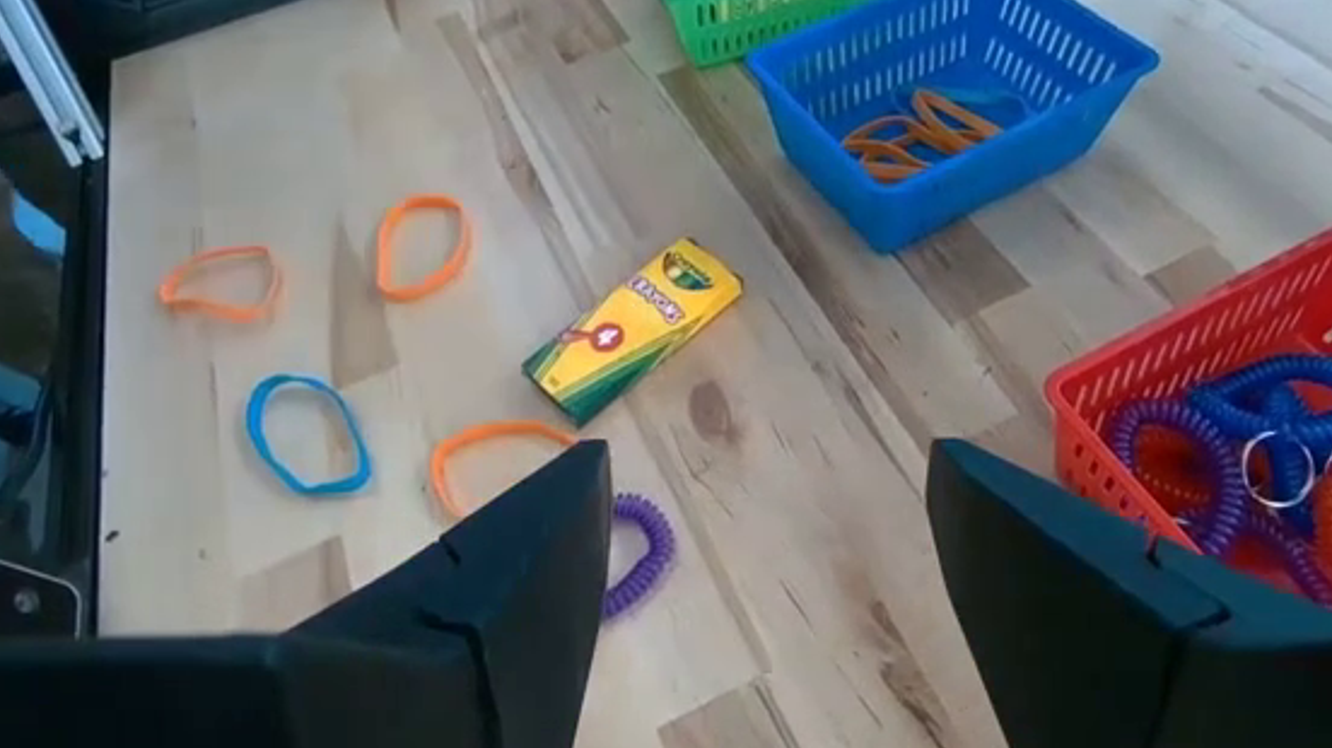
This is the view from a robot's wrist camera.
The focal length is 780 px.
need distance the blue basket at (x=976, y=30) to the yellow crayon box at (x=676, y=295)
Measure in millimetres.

226 mm or so.

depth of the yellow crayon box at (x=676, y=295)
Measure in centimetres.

Close to 34.8 cm.

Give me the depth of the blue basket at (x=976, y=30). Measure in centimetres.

I'd estimate 41.7 cm.

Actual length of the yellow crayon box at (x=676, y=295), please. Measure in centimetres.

9.6 cm end to end.

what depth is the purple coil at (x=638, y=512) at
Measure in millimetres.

It's 297 mm away.

